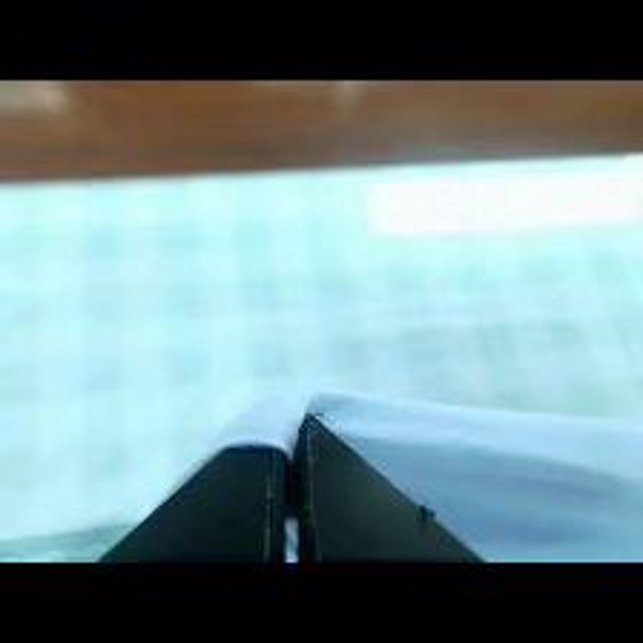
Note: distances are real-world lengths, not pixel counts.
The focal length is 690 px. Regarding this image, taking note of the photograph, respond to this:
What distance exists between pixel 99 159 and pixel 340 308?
29.7 centimetres

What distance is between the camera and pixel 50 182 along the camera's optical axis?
0.701m

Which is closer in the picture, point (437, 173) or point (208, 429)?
point (208, 429)

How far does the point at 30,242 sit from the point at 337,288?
303 mm

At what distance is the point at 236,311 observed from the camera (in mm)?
665

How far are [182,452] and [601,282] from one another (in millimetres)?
468

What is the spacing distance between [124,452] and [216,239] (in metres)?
0.235

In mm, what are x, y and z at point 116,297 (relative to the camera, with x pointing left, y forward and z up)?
(174, 654, 33)

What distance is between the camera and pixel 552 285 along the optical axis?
72.1cm

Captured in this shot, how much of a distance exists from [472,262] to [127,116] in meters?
0.400

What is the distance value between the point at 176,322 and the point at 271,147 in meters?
0.232

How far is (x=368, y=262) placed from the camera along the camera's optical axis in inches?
27.88

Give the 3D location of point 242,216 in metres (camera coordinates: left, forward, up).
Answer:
(0.059, 0.716, 0.120)

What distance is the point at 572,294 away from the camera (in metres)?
0.719

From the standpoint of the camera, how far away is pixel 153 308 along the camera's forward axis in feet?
2.154

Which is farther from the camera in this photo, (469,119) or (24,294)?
(469,119)

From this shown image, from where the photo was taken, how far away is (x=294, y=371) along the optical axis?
0.643 meters

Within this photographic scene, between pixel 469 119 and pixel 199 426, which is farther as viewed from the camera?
pixel 469 119

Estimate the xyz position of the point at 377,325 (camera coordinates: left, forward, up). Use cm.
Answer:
(-7.6, 67.5, 0.6)

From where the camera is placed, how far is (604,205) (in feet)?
2.540

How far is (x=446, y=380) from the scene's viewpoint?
2.159 ft
